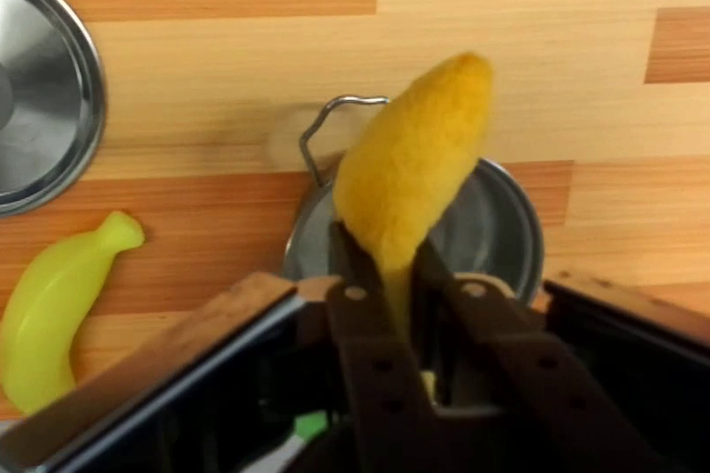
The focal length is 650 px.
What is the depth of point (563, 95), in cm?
26.4
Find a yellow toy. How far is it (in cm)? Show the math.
Pixel: (57, 290)
Endpoints: (12, 403), (95, 230)
Apparent size = sqrt((95 - 12)^2 + (403 - 230)^2) = 192 px
Actual size: about 7.6 cm
Depth = focal length * actual size / apparent size = 650 * 7.6 / 192 = 25.7 cm
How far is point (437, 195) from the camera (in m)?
0.142
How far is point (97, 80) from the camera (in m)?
0.243
